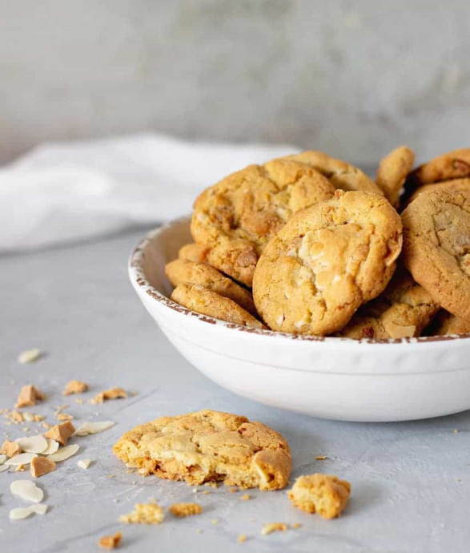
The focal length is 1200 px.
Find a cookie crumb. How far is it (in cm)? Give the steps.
Position in the image: (320, 494)
Endpoints: (288, 491), (348, 498)
Span in the image = √((348 - 288)² + (498 - 491)²) = 60 px
Real span ≈ 2.2 cm
Depth = focal length × real span / span in the image = 1200 × 2.2 / 60 = 44.0 cm
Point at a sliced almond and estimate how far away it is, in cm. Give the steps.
Position in the image: (93, 427)
Endpoints: (75, 432), (114, 423)
Span in the image = √((114 - 75)² + (432 - 423)²) = 40 px
Real span ≈ 1.7 cm
Depth = focal length × real span / span in the image = 1200 × 1.7 / 40 = 51.0 cm
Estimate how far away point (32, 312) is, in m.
0.661
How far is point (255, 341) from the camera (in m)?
0.457
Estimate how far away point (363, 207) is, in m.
0.477
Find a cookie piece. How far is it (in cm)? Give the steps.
Position in the image: (209, 450)
Endpoints: (116, 443), (291, 459)
Span in the image = √((291 - 116)² + (459 - 443)²) = 176 px
Real span ≈ 6.8 cm
Depth = focal length × real span / span in the image = 1200 × 6.8 / 176 = 46.4 cm
